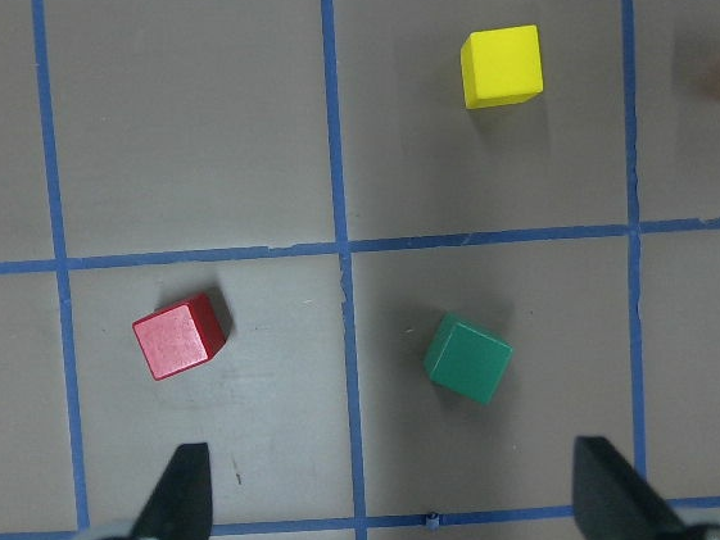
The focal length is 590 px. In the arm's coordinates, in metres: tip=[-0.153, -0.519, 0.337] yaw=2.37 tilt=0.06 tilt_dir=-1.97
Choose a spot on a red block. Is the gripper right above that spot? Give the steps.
Red block: at (181, 336)
Spot straight below the gripper: (365, 287)
Gap right in the picture ~ -0.143 m
Gap up in the picture ~ -0.030 m
Picture right, in the arm's axes = (cos(yaw), sin(yaw)) = (cos(2.37), sin(2.37)) = (-0.717, 0.697)
Picture up, in the arm's axes = (-sin(yaw), cos(yaw)) = (-0.697, -0.717)
Move = gap right * picture right + gap up * picture up = -0.143 * (-0.717, 0.697) + (-0.030) * (-0.697, -0.717) = (0.123, -0.078) m
Target = tip + move = (-0.153, -0.519) + (0.123, -0.078) = (-0.030, -0.597) m
Length of the move = sqrt(0.123**2 + (-0.078)**2) = 0.146 m
Lined up (within 0.02 m)? 0.146 >= 0.02, so no
